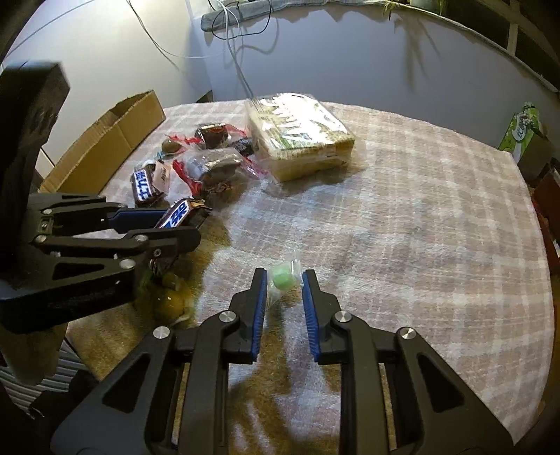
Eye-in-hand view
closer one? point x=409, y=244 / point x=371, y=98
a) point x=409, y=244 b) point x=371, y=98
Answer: a
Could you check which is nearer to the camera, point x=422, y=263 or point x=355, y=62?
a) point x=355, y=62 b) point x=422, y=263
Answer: b
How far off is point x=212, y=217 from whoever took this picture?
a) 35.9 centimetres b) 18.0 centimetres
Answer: b
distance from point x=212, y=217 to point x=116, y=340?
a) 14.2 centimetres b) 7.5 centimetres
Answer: a
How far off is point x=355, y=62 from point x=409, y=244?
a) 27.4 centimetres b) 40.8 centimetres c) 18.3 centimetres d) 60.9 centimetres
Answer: d
